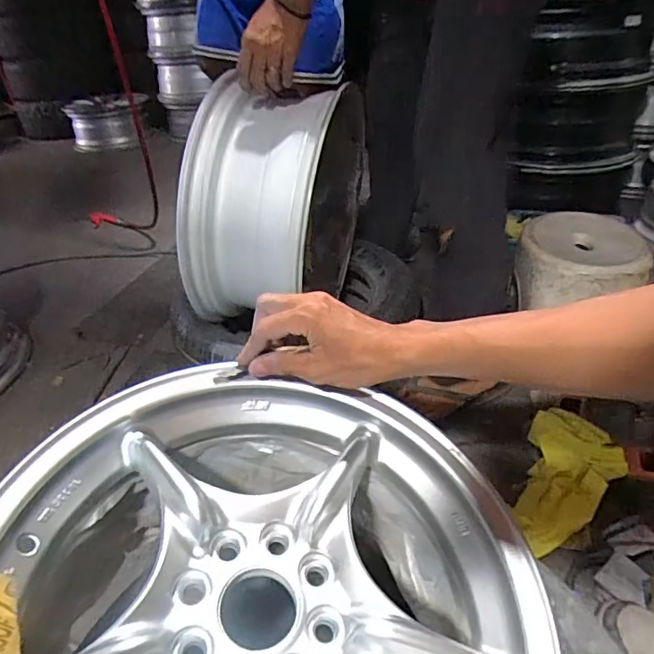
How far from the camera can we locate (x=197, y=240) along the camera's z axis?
0.88m

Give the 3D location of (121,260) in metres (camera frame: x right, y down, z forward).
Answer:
(-0.581, -0.189, 1.474)

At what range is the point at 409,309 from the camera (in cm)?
101.7

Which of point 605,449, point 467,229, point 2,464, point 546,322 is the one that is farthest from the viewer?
point 467,229

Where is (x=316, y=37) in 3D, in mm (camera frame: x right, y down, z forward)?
(-27, -770, 1381)

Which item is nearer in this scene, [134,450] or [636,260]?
[134,450]

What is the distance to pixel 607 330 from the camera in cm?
36.0

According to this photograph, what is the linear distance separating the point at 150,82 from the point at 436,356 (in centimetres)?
239.0

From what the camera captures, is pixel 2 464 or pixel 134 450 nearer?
pixel 134 450

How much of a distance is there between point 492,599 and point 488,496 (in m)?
0.08

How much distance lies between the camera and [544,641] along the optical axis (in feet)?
1.20

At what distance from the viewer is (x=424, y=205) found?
1.42m

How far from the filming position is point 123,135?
7.782 feet

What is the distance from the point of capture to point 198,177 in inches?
33.32

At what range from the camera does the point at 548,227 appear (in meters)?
1.05

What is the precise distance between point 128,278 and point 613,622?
1.28 m

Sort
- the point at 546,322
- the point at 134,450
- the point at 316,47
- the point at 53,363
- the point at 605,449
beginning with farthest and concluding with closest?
1. the point at 316,47
2. the point at 53,363
3. the point at 605,449
4. the point at 134,450
5. the point at 546,322

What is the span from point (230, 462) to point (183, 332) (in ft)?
1.69

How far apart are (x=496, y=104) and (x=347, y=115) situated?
47.6 centimetres

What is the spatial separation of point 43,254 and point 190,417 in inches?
54.57

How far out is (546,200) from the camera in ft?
4.59

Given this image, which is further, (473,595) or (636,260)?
(636,260)

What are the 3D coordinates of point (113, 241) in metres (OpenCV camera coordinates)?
(-0.674, -0.269, 1.638)
